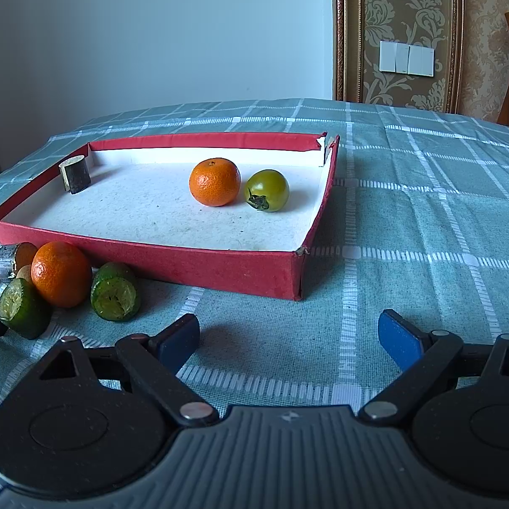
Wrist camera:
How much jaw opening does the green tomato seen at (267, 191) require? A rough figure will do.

3 centimeters

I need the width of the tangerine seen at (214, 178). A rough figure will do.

4 centimeters

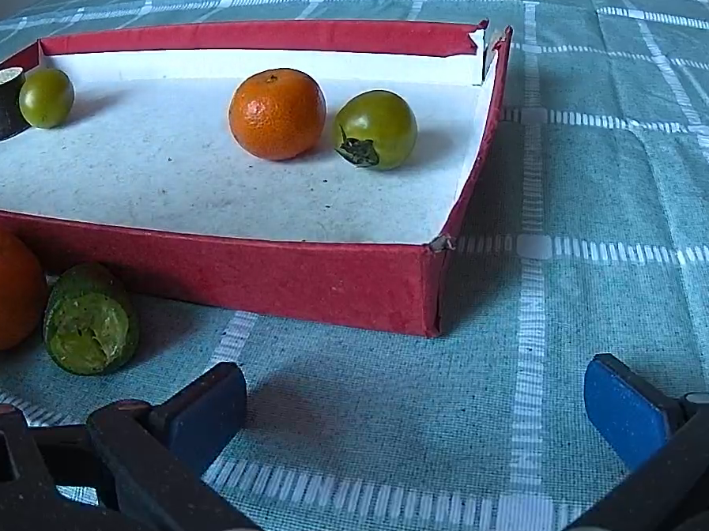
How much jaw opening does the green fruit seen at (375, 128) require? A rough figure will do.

3 centimeters

